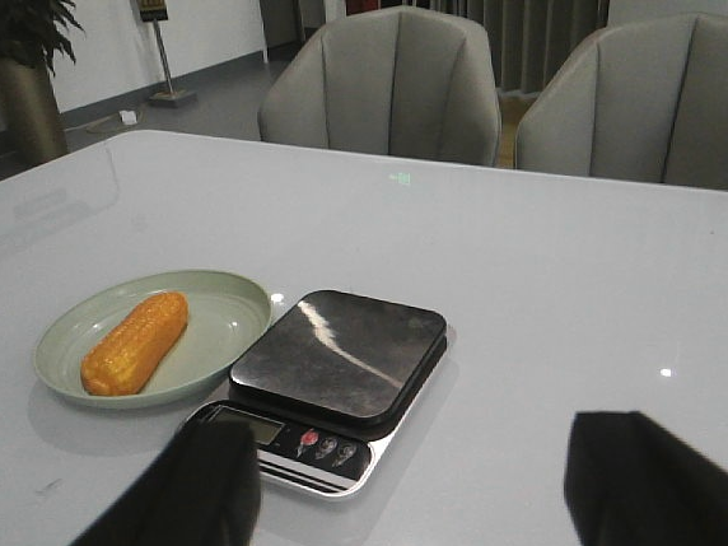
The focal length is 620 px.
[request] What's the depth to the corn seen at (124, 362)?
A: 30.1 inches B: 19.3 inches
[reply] B
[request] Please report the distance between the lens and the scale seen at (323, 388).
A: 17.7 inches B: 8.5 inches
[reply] A
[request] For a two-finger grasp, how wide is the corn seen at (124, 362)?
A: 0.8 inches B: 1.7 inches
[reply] B
